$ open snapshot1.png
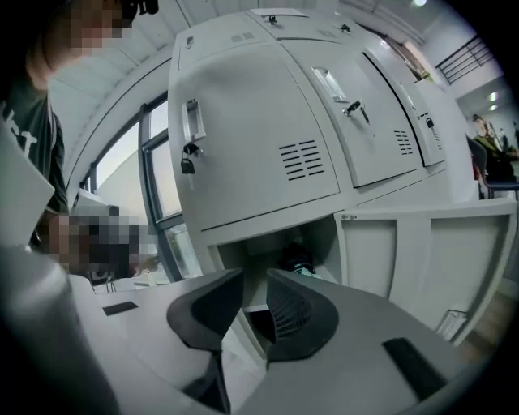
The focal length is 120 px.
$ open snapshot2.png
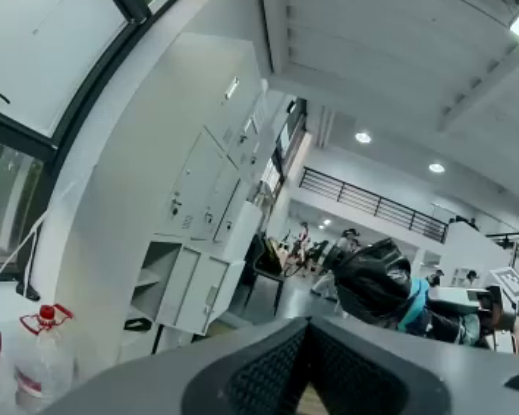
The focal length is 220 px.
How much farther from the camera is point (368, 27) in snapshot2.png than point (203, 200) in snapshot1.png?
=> 1.125 m
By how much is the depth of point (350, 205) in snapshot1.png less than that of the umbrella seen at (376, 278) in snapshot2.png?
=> 0.085 m
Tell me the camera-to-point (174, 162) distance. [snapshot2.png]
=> Roughly 0.805 m
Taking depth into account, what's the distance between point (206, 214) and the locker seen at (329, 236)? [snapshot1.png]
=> Roughly 0.289 m
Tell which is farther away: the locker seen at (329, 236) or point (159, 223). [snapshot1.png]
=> Point (159, 223)
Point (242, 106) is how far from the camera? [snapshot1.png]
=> Roughly 0.190 m
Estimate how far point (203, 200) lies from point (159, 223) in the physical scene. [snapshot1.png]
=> Roughly 1.120 m
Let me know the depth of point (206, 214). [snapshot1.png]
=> Roughly 0.207 m
